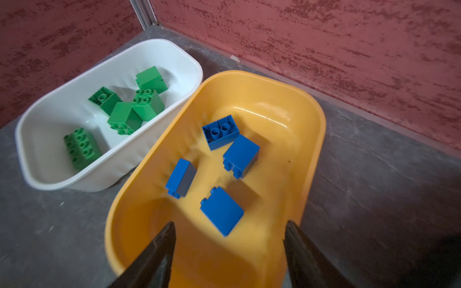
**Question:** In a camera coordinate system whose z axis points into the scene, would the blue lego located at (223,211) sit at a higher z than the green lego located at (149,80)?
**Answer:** no

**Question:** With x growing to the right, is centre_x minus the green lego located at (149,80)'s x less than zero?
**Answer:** no

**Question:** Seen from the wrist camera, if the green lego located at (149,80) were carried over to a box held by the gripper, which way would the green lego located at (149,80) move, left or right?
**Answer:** right

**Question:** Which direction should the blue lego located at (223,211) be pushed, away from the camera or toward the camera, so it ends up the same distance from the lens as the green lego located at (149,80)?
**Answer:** away from the camera

